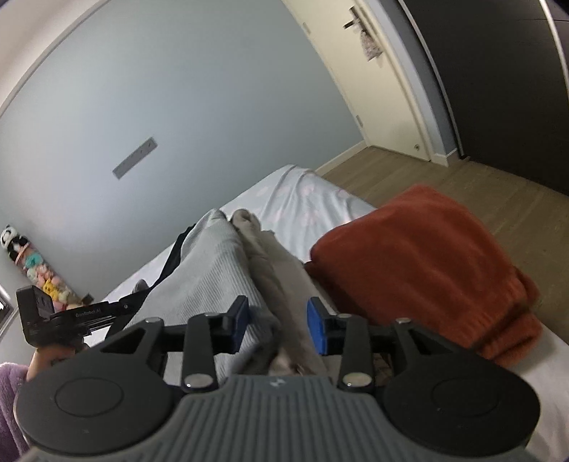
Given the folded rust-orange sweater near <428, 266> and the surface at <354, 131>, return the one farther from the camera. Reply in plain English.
From the camera's viewpoint, the farther of the folded rust-orange sweater near <428, 266> and the surface at <354, 131> is the surface at <354, 131>.
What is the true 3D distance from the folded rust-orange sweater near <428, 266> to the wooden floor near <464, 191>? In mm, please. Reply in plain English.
The segment joining the folded rust-orange sweater near <428, 266> and the wooden floor near <464, 191> has a length of 1160 mm.
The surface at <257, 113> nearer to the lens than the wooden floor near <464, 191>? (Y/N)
N
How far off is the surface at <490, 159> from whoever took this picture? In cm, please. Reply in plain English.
Along the camera's viewing axis, the surface at <490, 159> is 106.9 cm out.
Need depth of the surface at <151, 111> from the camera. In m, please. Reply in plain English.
The surface at <151, 111> is at a depth of 1.671 m.
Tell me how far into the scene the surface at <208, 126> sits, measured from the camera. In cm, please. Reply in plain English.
From the lens, the surface at <208, 126> is about 181.5 cm away.
